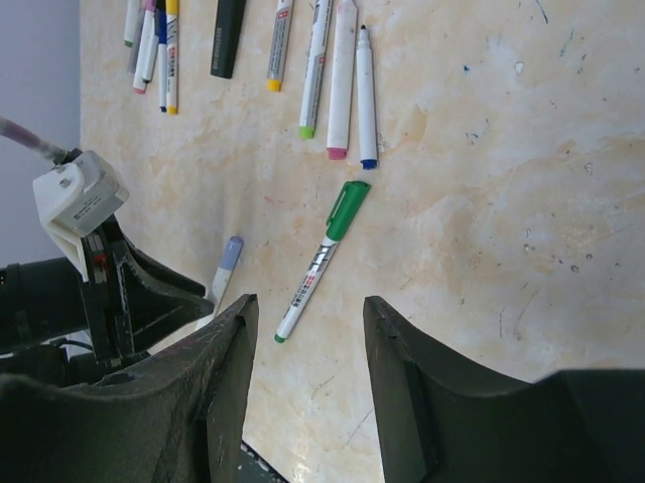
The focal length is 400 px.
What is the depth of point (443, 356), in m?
0.086
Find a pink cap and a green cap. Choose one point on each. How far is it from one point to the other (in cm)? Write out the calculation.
Pink cap: at (337, 153), depth ≈ 25.2 cm
Green cap: at (355, 191), depth ≈ 24.0 cm
Gap across the image ≈ 2.8 cm
Depth gap = 25.2 - 24.0 = 1.2 cm
Straight-line distance = √(gap across the image² + depth gap²) = √(2.8² + 1.2²) = 3.0 cm
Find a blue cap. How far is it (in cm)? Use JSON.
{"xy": [234, 247], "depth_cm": 34.7}
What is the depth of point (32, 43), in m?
0.666
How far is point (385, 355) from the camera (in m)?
0.103
